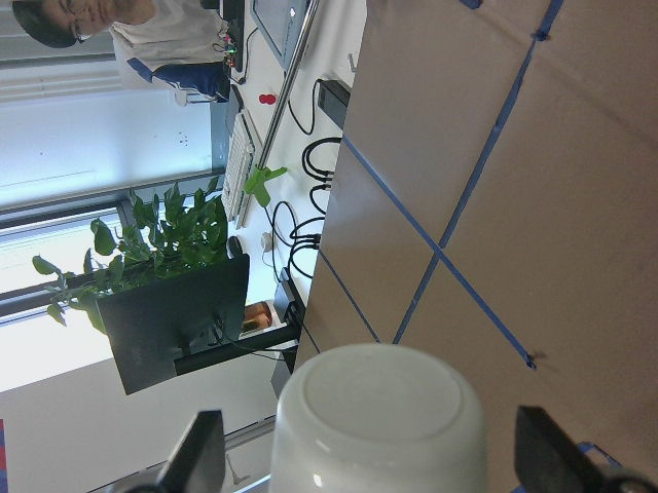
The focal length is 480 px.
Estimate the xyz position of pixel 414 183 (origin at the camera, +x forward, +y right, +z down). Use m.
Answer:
(0.566, 0.099, -0.075)

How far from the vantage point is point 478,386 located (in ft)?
1.821

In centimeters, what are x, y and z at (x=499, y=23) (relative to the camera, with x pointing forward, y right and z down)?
(40.9, 14.4, -19.2)

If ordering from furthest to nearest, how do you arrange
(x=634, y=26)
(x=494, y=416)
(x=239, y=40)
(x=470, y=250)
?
(x=239, y=40)
(x=494, y=416)
(x=470, y=250)
(x=634, y=26)

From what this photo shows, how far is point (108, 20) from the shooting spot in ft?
4.174

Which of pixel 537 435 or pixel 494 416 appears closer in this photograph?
pixel 537 435

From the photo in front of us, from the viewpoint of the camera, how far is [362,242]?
0.713m

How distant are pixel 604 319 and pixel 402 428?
13.53 inches

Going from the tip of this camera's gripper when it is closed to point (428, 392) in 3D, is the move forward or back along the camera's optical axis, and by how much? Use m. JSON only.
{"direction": "back", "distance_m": 0.036}

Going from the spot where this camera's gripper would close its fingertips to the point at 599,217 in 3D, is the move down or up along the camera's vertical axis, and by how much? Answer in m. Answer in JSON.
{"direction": "up", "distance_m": 0.081}

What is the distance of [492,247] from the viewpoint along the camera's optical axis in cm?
48.0

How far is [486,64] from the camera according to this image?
16.95 inches

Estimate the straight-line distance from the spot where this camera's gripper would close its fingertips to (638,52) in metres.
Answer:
0.312

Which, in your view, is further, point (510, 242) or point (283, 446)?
point (510, 242)

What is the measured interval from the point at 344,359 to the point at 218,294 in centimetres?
98.2

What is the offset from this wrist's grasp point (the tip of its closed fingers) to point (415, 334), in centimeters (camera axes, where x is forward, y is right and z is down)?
(48.6, 10.3, 6.1)

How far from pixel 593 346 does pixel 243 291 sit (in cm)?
83.3

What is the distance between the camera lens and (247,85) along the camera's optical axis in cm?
117.8

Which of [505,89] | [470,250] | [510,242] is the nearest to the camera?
[505,89]

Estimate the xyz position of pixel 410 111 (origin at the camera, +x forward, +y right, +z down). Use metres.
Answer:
(0.541, 0.090, -0.153)

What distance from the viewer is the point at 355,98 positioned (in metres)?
0.632

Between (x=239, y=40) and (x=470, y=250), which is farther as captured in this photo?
(x=239, y=40)

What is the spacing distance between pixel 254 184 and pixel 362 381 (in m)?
0.938

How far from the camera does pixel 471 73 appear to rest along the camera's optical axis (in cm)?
44.9

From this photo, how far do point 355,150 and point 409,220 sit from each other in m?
0.139

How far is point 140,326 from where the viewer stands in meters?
1.022

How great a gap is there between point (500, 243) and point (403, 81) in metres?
0.213
